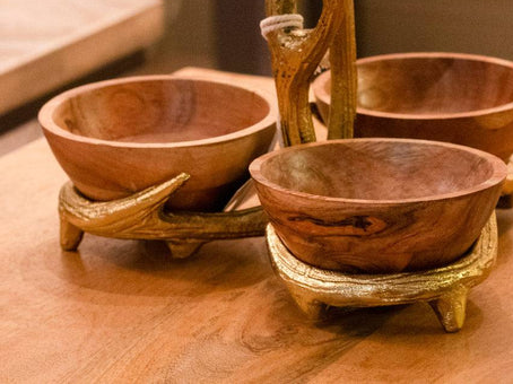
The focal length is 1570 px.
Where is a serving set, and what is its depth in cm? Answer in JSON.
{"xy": [311, 186], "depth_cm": 85.7}
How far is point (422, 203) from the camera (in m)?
0.772
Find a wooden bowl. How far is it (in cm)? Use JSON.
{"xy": [379, 202], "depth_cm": 77.2}
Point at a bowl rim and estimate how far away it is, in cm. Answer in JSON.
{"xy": [353, 201], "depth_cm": 77.4}
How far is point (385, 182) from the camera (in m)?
0.867
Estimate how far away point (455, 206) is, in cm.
77.7
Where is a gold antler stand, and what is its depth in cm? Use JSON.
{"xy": [341, 46], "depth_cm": 90.5}
